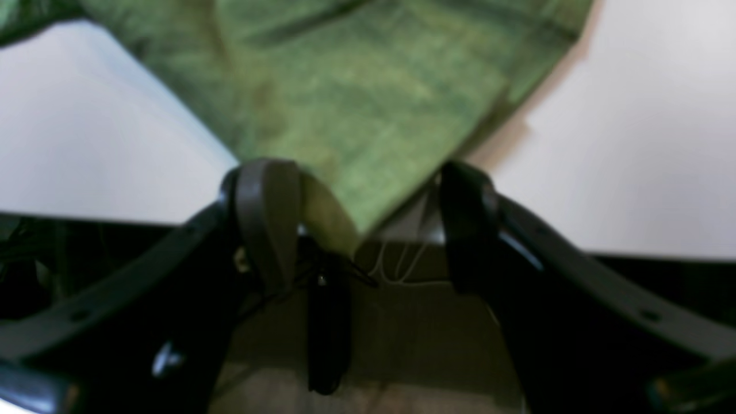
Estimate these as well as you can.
1. ok so the spot at pixel [589, 185] and the spot at pixel [376, 353], which one is further away from the camera in this shot
Answer in a sentence.
Of the spot at pixel [589, 185] and the spot at pixel [376, 353], the one sitting further away is the spot at pixel [376, 353].
2. Distance of the spot at pixel [589, 185] relative to the spot at pixel [203, 78] in centimeters? Answer in a sentence.
A straight line from the spot at pixel [203, 78] to the spot at pixel [589, 185] would be 14.9 centimeters long.
3. what depth is the spot at pixel [467, 133] at
(in centimeters) Answer in a sentence.
Relative to the camera, the spot at pixel [467, 133] sits at a depth of 10.9 centimeters.
